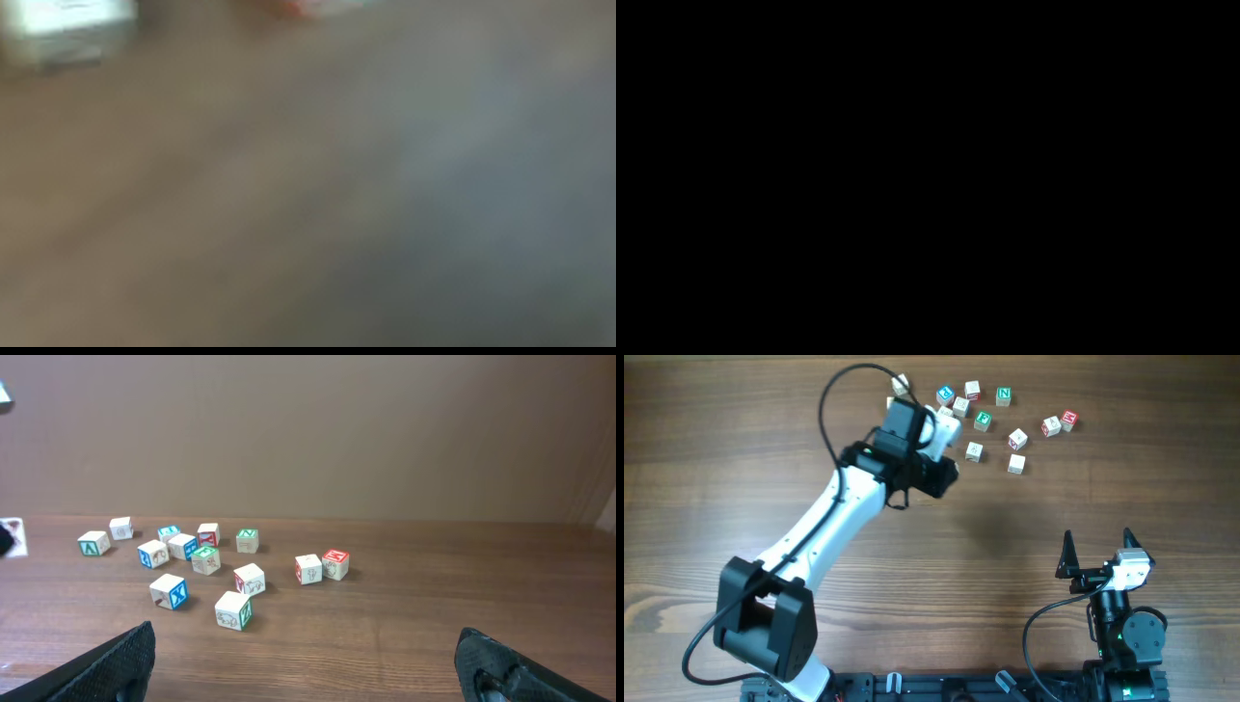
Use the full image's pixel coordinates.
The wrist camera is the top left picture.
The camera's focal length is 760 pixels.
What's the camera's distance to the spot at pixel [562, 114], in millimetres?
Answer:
303 mm
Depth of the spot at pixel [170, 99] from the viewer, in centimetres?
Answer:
25.1 cm
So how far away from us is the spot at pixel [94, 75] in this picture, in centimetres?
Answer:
24.5 cm
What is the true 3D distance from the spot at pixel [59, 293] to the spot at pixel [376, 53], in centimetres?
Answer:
13.9 cm
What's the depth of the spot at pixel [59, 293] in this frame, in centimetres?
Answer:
22.6 cm
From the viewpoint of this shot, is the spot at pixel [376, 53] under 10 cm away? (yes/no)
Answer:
no
